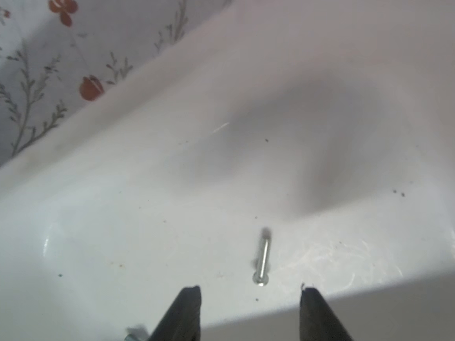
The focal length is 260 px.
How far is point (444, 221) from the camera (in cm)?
10.5
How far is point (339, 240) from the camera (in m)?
0.117
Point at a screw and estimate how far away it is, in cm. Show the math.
Position in the image: (260, 279)
Edges: (260, 285), (263, 228)
Size in pixels = sqrt((263 - 260)^2 + (285 - 228)^2) = 57 px
True size ≈ 2.8 cm
Distance from the camera = focal length * true size / size in pixels = 260 * 2.8 / 57 = 12.8 cm
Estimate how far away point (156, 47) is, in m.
0.120
